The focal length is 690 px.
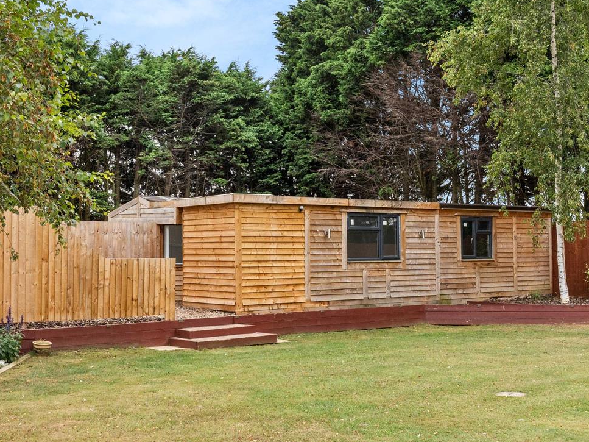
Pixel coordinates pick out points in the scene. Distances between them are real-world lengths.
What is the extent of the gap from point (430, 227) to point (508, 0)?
193 inches

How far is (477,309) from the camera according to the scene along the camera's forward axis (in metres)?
14.3

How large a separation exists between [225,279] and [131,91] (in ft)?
45.3

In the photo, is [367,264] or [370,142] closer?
[367,264]

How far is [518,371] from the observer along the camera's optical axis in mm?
8144

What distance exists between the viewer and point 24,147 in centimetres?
460

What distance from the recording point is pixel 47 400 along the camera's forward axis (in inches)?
248

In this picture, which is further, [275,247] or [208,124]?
[208,124]

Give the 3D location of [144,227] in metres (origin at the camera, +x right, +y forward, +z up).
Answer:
(-2.99, 13.40, -0.12)

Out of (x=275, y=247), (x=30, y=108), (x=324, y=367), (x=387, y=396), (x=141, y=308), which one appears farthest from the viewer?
(x=275, y=247)

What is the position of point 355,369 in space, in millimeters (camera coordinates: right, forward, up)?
(707, 8256, -1756)

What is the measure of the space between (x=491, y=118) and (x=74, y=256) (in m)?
9.59

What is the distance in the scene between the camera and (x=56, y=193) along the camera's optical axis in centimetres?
511

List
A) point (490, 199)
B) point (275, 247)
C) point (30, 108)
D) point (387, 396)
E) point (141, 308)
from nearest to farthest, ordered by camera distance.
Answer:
point (30, 108)
point (387, 396)
point (141, 308)
point (275, 247)
point (490, 199)

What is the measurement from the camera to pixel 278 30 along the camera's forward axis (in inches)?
1135

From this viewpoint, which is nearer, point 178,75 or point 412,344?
point 412,344

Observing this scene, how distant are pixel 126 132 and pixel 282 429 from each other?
20684 millimetres

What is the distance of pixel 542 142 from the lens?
14.4 metres

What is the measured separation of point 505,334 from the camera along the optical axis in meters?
12.3

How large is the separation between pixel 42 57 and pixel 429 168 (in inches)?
713

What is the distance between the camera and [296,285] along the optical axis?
12.8 metres

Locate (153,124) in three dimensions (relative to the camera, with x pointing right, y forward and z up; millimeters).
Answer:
(-5180, 24732, 3555)

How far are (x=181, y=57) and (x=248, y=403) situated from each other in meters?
21.5
